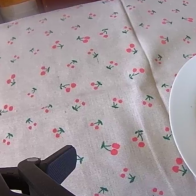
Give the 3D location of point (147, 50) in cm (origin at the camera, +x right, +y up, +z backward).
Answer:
(6.0, 5.9, -25.2)

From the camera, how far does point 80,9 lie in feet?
1.022

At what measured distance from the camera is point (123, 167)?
0.618 feet

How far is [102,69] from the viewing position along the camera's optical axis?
0.822ft

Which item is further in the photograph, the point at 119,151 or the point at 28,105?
the point at 28,105

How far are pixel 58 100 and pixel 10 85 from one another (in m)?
0.072

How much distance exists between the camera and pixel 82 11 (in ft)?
1.011

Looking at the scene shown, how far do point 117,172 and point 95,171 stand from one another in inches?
0.84

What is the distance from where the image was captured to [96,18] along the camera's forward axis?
11.77 inches

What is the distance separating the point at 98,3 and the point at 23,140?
232 millimetres

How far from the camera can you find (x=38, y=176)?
86mm

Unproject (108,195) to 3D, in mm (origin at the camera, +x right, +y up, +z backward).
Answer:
(6, -87, -176)

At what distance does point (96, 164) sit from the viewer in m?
0.193

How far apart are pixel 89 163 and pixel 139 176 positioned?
0.156 ft

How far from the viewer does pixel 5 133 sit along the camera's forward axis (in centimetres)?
21.8

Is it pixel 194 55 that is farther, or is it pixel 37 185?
pixel 194 55

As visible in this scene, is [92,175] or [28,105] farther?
[28,105]
